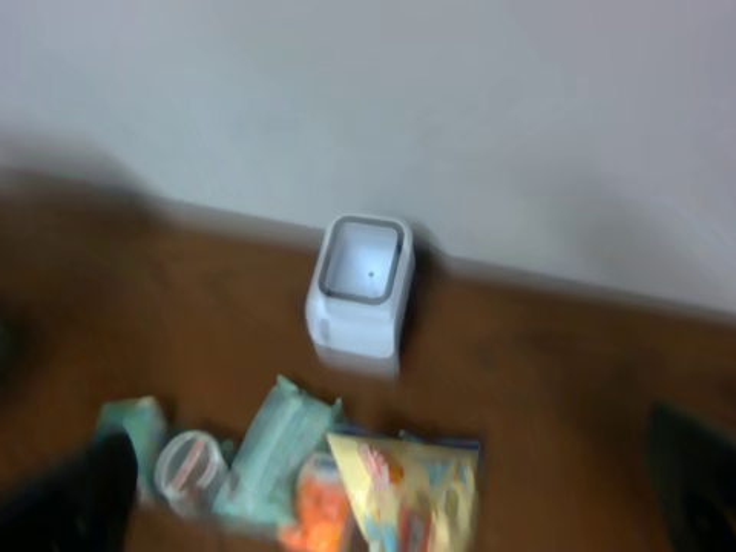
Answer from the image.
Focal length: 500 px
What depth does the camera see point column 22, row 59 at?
Approx. 55.9 cm.

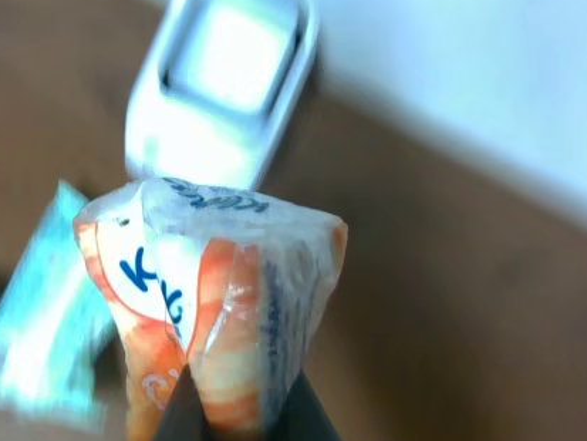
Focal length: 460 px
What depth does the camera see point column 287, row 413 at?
Approx. 6.9 cm.

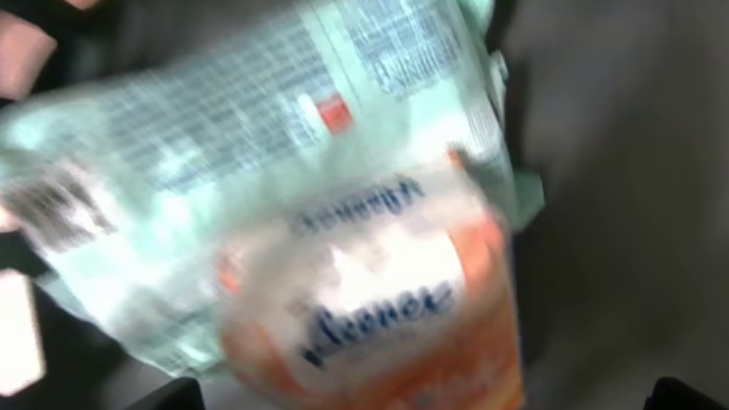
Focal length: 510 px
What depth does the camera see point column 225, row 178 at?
Approx. 10.6 cm.

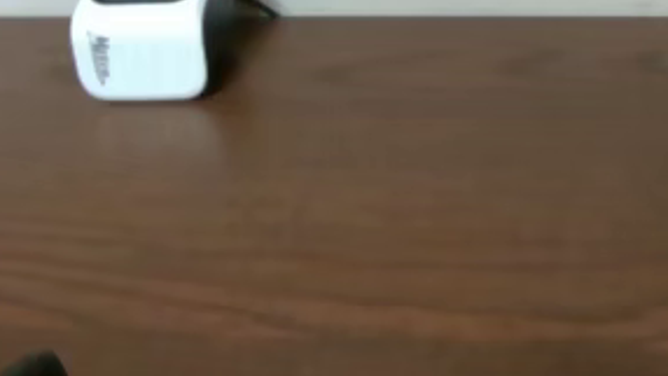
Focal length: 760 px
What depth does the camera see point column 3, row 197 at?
Approx. 44.7 cm.

